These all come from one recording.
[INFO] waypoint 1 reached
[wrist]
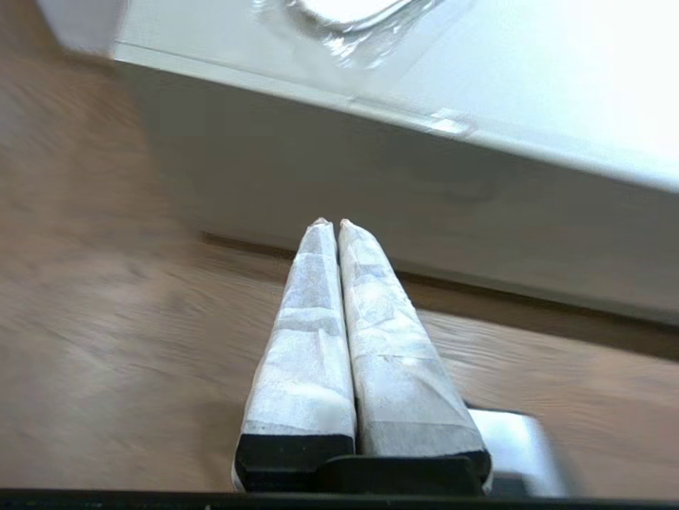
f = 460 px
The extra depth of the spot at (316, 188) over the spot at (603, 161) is 15.3 cm.
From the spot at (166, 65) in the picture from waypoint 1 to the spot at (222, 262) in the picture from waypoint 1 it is 62.0 cm.
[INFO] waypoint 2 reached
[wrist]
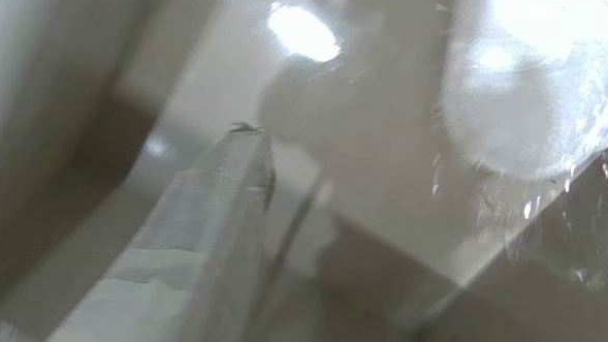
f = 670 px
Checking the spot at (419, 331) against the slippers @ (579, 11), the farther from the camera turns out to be the spot at (419, 331).
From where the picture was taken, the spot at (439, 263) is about 46.7 cm away.
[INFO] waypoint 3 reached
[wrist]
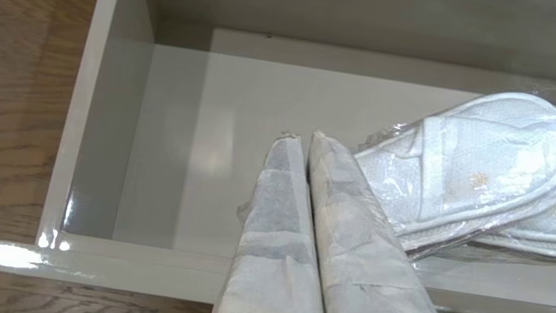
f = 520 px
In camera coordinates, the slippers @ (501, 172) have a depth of 48.6 cm.
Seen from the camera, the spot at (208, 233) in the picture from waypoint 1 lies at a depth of 100.0 cm.
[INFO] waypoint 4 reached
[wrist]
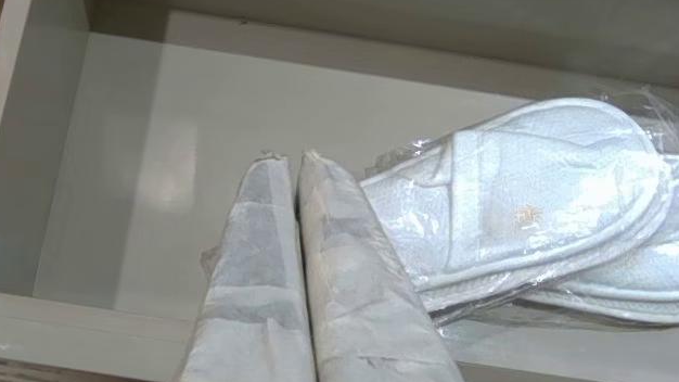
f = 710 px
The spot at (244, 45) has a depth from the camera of 59.1 cm.
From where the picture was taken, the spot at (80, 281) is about 51.3 cm away.
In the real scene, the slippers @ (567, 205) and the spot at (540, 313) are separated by 9.7 cm, point to point.
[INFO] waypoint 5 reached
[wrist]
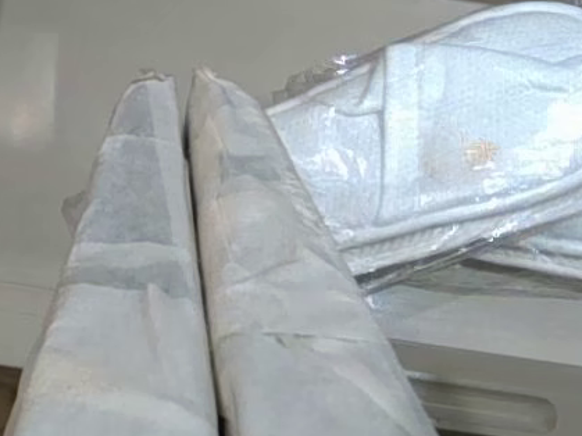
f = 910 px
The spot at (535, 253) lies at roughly 55.4 cm from the camera.
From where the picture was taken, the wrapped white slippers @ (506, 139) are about 51.2 cm away.
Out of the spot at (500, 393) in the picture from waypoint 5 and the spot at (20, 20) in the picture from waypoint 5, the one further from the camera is the spot at (20, 20) in the picture from waypoint 5.
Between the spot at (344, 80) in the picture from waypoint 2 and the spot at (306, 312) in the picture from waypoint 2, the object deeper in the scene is the spot at (306, 312) in the picture from waypoint 2.
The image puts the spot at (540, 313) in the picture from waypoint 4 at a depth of 55.9 cm.
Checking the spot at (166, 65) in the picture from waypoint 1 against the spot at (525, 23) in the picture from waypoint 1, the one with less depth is the spot at (166, 65) in the picture from waypoint 1.
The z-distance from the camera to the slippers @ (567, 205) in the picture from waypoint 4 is 50.7 cm.
